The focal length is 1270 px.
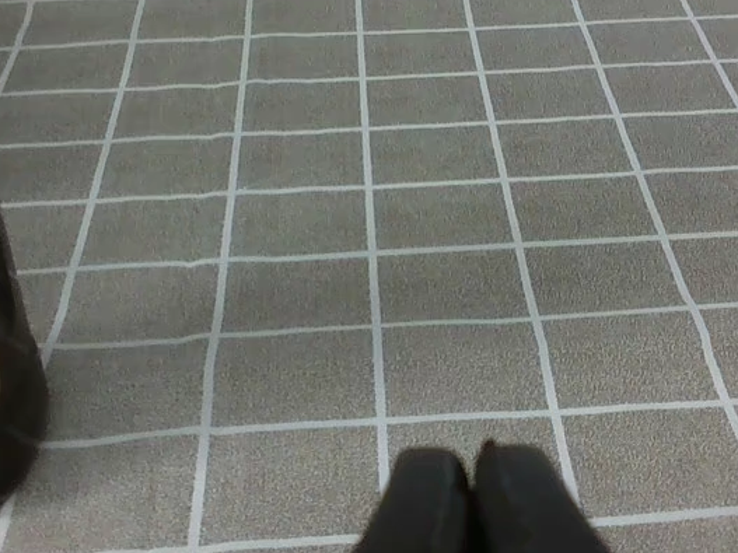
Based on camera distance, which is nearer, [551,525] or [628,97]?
[551,525]

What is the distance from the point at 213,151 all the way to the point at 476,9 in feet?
0.491

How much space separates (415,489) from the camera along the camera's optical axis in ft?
0.345

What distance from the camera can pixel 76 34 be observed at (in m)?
0.547

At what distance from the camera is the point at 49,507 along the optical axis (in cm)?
33.3

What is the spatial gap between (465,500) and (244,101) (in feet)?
1.325

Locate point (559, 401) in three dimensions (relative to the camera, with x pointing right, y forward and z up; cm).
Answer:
(5.4, 35.6, -3.5)

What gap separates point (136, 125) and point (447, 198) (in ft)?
0.419

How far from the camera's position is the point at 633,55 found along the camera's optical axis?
1.674 ft

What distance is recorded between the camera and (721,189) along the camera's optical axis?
1.425 feet

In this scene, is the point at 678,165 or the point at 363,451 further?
the point at 678,165

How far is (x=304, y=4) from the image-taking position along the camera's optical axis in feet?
1.837

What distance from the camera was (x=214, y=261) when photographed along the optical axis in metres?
0.414

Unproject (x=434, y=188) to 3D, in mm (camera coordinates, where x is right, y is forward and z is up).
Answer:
(23, 441, 31)

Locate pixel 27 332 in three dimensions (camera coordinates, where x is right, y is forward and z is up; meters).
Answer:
(-0.087, 0.331, -0.014)

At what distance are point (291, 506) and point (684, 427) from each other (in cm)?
10.8

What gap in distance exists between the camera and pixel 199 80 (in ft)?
1.673

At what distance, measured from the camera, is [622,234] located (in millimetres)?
417

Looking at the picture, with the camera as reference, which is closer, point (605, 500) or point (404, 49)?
point (605, 500)

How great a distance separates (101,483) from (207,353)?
0.055 meters

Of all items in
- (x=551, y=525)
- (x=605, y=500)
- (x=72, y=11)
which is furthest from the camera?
(x=72, y=11)

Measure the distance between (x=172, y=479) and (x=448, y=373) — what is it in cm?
8.3

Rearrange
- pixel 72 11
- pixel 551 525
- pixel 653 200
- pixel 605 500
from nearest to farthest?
pixel 551 525 < pixel 605 500 < pixel 653 200 < pixel 72 11
